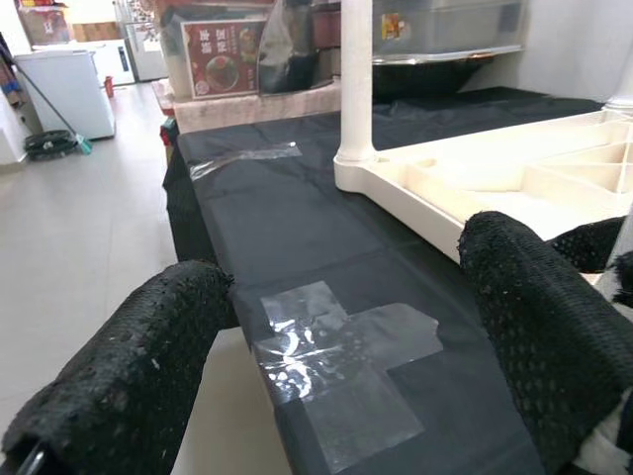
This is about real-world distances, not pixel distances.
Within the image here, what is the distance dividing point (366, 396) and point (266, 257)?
0.578ft

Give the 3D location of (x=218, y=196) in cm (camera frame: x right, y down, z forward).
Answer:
(-12.2, -4.9, 50.5)

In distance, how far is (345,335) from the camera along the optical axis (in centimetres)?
27.8

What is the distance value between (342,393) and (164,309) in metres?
0.186

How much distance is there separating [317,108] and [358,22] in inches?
30.49

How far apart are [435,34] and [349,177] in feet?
1.862

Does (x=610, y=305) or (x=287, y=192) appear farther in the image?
(x=287, y=192)

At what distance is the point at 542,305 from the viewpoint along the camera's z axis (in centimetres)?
6.8

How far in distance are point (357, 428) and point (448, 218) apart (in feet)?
0.664

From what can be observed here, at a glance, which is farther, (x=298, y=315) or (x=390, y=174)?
(x=390, y=174)

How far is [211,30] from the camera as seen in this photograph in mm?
1047

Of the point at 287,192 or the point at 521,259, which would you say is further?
the point at 287,192

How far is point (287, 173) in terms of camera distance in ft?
1.811

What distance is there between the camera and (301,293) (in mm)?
324

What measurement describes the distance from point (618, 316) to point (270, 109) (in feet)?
3.861

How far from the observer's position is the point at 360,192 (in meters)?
0.486

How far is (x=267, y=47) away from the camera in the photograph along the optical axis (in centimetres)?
110.5

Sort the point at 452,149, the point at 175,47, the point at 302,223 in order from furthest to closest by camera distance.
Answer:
1. the point at 175,47
2. the point at 452,149
3. the point at 302,223

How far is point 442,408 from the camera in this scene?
22.2 centimetres

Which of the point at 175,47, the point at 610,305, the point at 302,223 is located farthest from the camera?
the point at 175,47

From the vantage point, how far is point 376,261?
35.6cm

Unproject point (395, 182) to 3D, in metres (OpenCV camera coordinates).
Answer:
(0.091, -0.060, 0.456)

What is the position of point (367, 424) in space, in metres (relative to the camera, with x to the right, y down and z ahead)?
(0.028, 0.102, 0.216)
